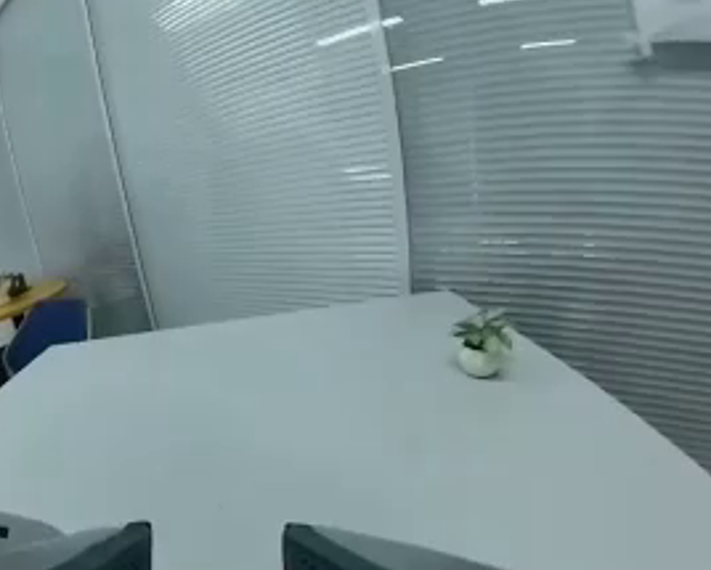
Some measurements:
depth gap the spot at (x=57, y=184) vs the spot at (x=298, y=189)	58.6 cm
depth of the small potted plant seen at (x=486, y=345)	56.0 cm
the spot at (x=250, y=470) depth from viewpoint	39.4 cm
